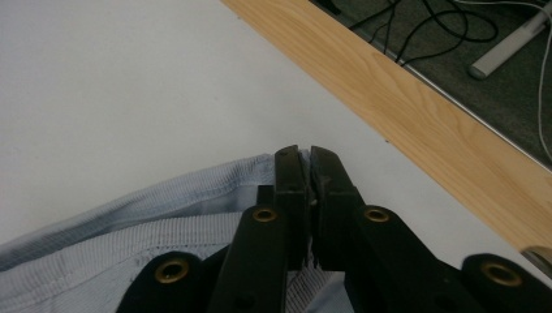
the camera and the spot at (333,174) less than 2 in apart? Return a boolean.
false
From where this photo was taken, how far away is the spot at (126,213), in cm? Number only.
20.5
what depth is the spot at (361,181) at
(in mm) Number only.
221
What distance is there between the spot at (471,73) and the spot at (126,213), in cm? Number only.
132.9
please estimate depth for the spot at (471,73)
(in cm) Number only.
111.9
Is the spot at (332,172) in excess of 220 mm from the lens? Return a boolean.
false
